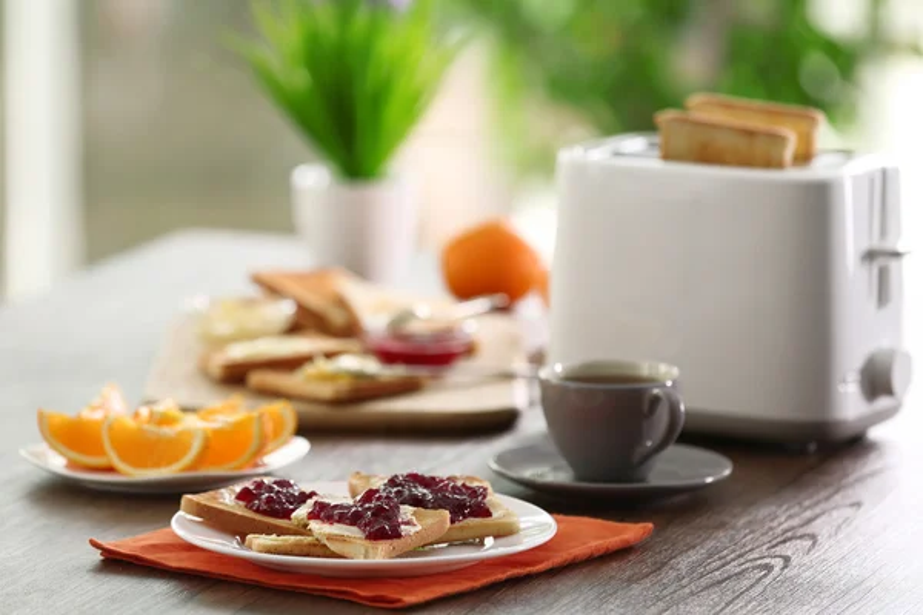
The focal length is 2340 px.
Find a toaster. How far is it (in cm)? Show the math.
Position in the image: (736, 285)
Endpoints: (557, 214), (908, 355)
Apparent size = sqrt((908 - 557)^2 + (355 - 214)^2) = 378 px
Physical size ≈ 25.6 cm
Distance from the camera = focal length * physical size / apparent size = 2340 * 25.6 / 378 = 158.5 cm
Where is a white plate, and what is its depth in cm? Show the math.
Position in the image: (396, 566)
Endpoints: (186, 541), (553, 535)
Apparent size = sqrt((553 - 186)^2 + (541 - 535)^2) = 367 px
Physical size ≈ 20.3 cm
Distance from the camera = focal length * physical size / apparent size = 2340 * 20.3 / 367 = 129.4 cm
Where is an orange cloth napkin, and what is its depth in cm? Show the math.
Position in the image: (385, 589)
Endpoints: (89, 543), (653, 529)
Apparent size = sqrt((653 - 89)^2 + (543 - 529)^2) = 564 px
Physical size ≈ 31.7 cm
Distance from the camera = focal length * physical size / apparent size = 2340 * 31.7 / 564 = 131.5 cm
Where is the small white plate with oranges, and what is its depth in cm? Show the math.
Position in the image: (165, 443)
Endpoints: (20, 449), (306, 440)
Apparent size = sqrt((306 - 20)^2 + (449 - 440)^2) = 286 px
Physical size ≈ 18.0 cm
Distance from the camera = focal length * physical size / apparent size = 2340 * 18.0 / 286 = 147.3 cm
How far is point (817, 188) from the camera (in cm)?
154.4
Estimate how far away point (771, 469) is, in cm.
155.8
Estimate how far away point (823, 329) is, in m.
1.558
